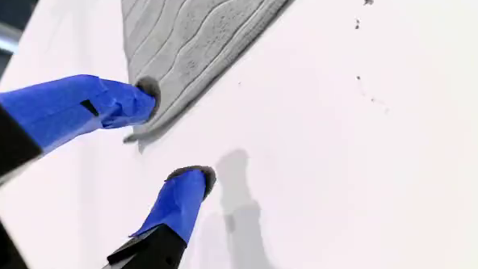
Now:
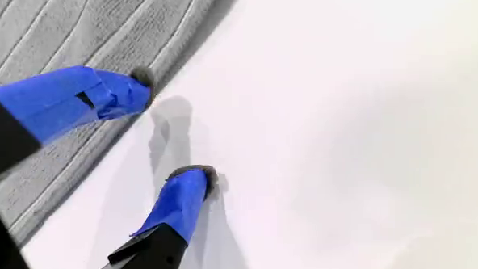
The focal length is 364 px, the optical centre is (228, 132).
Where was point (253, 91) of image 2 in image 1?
out of view
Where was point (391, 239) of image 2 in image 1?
out of view
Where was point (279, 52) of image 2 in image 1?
out of view
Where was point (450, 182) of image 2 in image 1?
out of view
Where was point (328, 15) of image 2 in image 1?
out of view
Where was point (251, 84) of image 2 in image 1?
out of view
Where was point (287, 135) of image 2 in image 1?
out of view
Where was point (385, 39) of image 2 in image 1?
out of view
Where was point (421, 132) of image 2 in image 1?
out of view
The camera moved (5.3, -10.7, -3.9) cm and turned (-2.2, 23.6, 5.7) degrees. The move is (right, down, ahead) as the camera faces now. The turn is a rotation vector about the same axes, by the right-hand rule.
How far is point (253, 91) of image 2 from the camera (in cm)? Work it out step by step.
In image 1: out of view, so can't triangulate
Estimated depth ≈ 15.8 cm
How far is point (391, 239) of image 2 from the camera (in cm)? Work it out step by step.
In image 1: out of view, so can't triangulate
Estimated depth ≈ 12.8 cm
